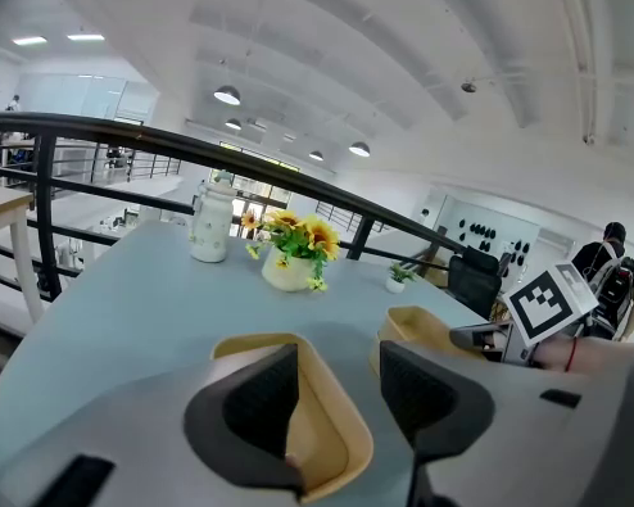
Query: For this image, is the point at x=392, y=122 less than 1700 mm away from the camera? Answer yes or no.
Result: no
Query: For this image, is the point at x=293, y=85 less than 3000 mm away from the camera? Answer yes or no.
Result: no
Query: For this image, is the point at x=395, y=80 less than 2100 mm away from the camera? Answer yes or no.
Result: no
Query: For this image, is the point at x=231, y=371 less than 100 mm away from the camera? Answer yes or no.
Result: yes
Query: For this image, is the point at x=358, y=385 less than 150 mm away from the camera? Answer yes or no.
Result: no
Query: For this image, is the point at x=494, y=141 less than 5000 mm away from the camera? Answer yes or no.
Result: yes
